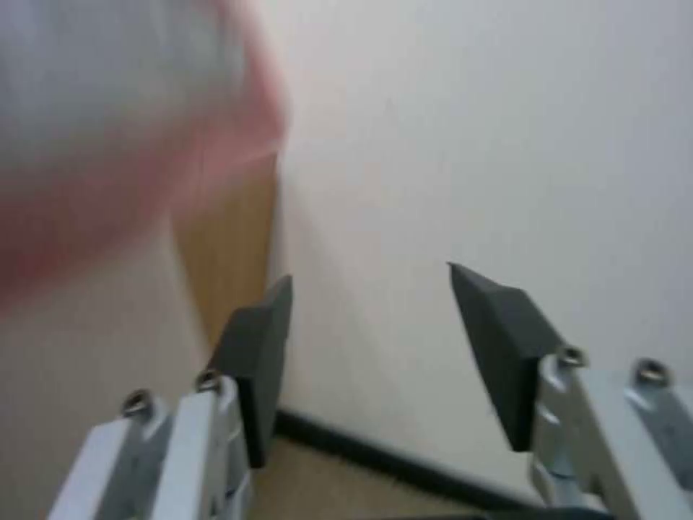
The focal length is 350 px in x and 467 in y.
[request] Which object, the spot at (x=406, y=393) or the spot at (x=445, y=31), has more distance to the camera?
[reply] The spot at (x=406, y=393).
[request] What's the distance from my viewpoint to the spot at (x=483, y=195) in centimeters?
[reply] 58.1 centimetres.
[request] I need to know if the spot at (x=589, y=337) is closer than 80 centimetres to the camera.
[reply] Yes.
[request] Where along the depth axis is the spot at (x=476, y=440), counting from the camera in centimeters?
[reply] 68.7 centimetres.
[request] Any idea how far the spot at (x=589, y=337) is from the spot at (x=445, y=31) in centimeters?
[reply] 45.7 centimetres.
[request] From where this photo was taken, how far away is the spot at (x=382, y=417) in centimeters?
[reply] 71.0 centimetres.
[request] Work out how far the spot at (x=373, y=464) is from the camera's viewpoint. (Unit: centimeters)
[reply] 74.5 centimetres.
